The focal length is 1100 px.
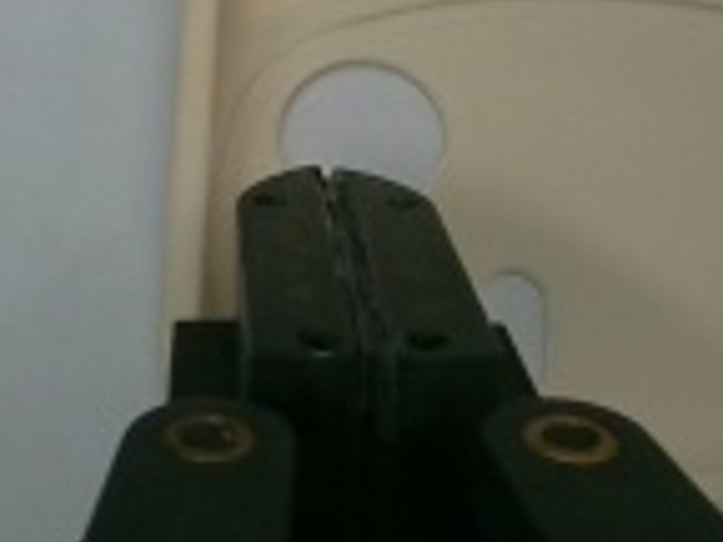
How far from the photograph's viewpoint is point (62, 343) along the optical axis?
103 millimetres

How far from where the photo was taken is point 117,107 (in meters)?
0.115

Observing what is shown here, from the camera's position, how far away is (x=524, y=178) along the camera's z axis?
0.118 metres

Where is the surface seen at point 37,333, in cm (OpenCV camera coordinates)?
(-3.1, 0.6, 10.4)

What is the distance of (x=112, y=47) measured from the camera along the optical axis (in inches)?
4.73

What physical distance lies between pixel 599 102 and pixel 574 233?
0.61 inches

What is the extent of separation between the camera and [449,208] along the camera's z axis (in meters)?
0.117

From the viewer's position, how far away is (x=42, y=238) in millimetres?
109

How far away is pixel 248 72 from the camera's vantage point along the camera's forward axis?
12.0 centimetres

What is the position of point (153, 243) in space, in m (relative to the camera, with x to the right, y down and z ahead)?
(-0.021, -0.003, 0.108)

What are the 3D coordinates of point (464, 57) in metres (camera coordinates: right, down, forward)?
(0.011, -0.024, 0.122)

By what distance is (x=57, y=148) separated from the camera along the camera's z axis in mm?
121

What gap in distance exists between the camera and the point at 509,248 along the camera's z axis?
0.115 meters

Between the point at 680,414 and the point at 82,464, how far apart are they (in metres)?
0.056

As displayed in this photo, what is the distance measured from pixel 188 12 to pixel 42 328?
37mm
